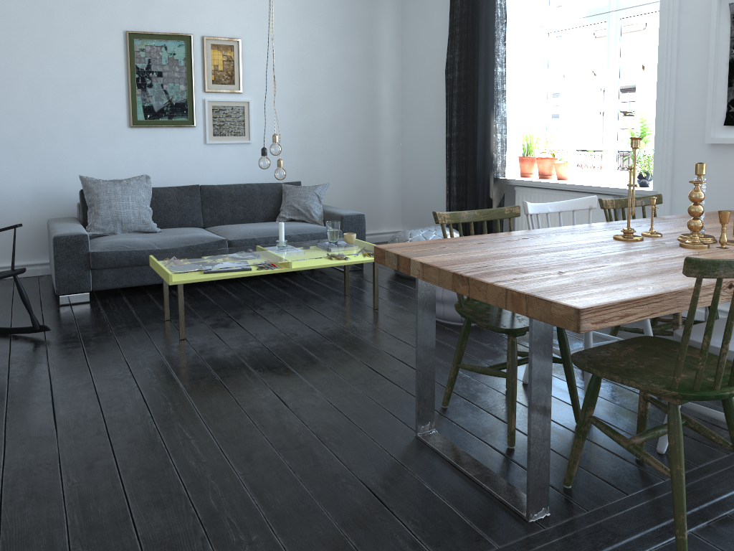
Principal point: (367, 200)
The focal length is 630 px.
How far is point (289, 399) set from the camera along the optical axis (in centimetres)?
273

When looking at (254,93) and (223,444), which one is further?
(254,93)

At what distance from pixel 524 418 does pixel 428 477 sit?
23.9 inches

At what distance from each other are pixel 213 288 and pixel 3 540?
9.69 feet

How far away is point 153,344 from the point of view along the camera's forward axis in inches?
136

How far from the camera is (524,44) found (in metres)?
5.47

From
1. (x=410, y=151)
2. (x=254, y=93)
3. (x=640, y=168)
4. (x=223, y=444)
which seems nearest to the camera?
(x=223, y=444)

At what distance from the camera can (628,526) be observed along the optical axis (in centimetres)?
182

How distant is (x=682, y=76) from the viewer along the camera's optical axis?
3.86 m

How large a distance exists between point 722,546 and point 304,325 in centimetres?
248

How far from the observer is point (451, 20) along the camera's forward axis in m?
5.65

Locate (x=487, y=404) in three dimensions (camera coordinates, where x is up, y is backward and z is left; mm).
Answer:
(-864, -2664, -507)

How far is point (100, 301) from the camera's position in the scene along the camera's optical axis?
4372 mm

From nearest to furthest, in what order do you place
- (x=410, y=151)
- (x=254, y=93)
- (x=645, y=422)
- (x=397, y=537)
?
(x=397, y=537), (x=645, y=422), (x=254, y=93), (x=410, y=151)

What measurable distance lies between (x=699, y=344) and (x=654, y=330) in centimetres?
82

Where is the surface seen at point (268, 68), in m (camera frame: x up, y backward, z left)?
(1.25, -6.00, 0.94)

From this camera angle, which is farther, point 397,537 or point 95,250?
point 95,250

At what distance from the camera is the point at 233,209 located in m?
5.49

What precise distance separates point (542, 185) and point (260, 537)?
3.70 m

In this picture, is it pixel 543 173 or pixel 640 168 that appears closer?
pixel 640 168

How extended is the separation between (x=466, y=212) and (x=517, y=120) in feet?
10.0

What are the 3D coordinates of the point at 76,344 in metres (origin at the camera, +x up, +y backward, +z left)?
(-0.79, -3.46, 1.60)

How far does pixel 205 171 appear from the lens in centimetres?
579
